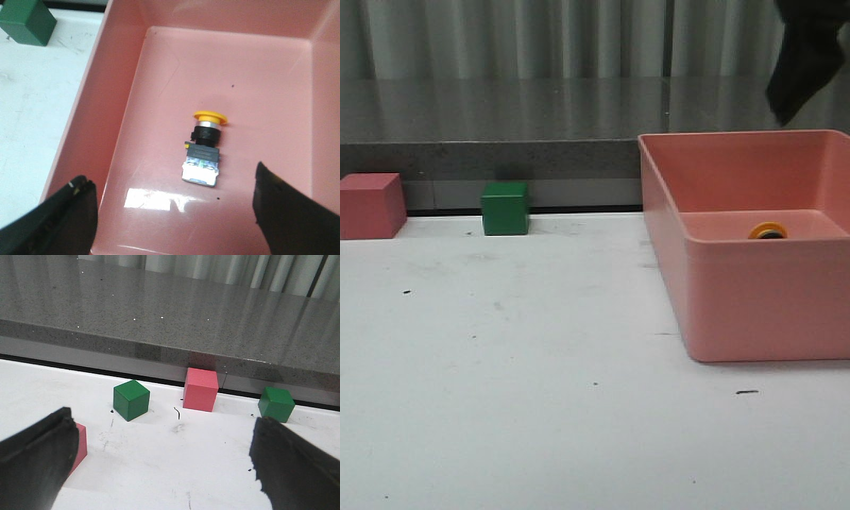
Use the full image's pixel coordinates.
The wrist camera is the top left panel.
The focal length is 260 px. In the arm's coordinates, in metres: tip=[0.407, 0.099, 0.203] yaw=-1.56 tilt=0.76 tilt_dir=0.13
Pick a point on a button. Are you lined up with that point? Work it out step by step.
Button: at (204, 150)
Going straight down, the gripper lands at: (194, 215)
Offset right in the image ≈ 0.015 m
Offset up in the image ≈ 0.061 m
Image right, in the arm's axes = (cos(yaw), sin(yaw)) = (cos(-1.56), sin(-1.56)) = (0.011, -1.000)
Image up, in the arm's axes = (-sin(yaw), cos(yaw)) = (1.000, 0.011)
Move = offset right × image right + offset up × image up = 0.015 × (0.011, -1.000) + 0.061 × (1.000, 0.011) = (0.061, -0.014) m
Goal = tip + move = (0.407, 0.099) + (0.061, -0.014) = (0.468, 0.085) m
Distance to move = √(0.061² + (-0.014)²) = 0.063 m
Lined up (within 0.02 m)? 0.063 ≥ 0.02, so no
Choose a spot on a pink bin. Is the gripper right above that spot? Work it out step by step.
Pink bin: at (122, 90)
Going straight down, the gripper lands at: (194, 215)
Offset right in the image ≈ -0.076 m
Offset up in the image ≈ 0.140 m
Image right, in the arm's axes = (cos(yaw), sin(yaw)) = (cos(-1.56), sin(-1.56)) = (0.011, -1.000)
Image up, in the arm's axes = (-sin(yaw), cos(yaw)) = (1.000, 0.011)
Move = offset right × image right + offset up × image up = -0.076 × (0.011, -1.000) + 0.140 × (1.000, 0.011) = (0.139, 0.078) m
Goal = tip + move = (0.407, 0.099) + (0.139, 0.078) = (0.546, 0.177) m
Distance to move = √(0.139² + 0.078²) = 0.159 m
Lined up (within 0.02 m)? 0.159 ≥ 0.02, so no
